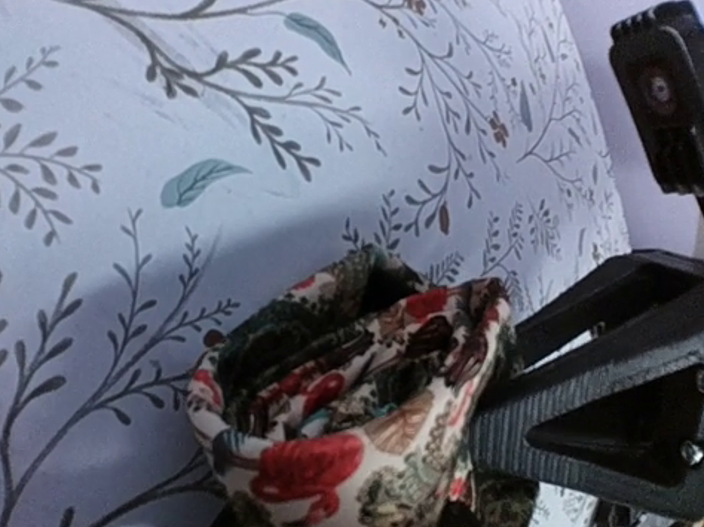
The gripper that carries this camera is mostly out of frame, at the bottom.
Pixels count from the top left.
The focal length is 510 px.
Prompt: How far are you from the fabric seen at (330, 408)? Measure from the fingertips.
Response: 0.025 m

